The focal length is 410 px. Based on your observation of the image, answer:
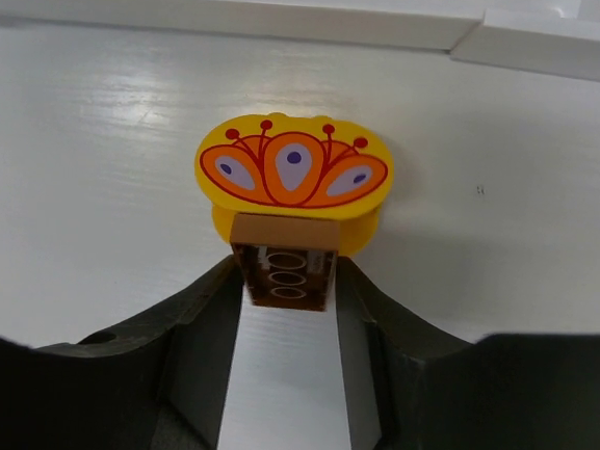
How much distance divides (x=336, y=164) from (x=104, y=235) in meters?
0.116

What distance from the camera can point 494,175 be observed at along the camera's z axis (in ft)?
0.516

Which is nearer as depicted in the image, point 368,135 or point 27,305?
point 368,135

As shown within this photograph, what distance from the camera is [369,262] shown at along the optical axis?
0.559 ft

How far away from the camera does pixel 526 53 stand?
0.130 m

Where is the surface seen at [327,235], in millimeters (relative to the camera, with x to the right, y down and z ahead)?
(8, 3, 119)

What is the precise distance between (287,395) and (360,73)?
14.3 cm

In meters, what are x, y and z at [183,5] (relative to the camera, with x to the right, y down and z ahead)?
(-0.043, -0.081, 0.148)

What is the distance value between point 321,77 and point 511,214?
0.092 m

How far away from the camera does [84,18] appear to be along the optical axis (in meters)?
0.163

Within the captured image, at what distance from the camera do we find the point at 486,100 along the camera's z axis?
15.2cm

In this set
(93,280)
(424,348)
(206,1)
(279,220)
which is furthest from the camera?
(93,280)

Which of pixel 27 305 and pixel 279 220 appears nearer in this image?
pixel 279 220

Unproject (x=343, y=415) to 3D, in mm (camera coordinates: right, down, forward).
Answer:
(20, 86, 186)

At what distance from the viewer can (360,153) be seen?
13.1 cm

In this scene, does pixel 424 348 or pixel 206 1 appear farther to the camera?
pixel 206 1

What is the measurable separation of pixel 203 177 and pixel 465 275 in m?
0.111

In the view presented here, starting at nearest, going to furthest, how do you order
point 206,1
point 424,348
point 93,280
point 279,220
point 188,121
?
point 424,348
point 279,220
point 206,1
point 188,121
point 93,280

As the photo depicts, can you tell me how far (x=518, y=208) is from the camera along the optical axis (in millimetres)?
158

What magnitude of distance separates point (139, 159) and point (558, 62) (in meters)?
0.163

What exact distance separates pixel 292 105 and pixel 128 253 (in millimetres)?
98

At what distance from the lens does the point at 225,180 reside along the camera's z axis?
0.128 m

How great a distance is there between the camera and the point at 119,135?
173mm
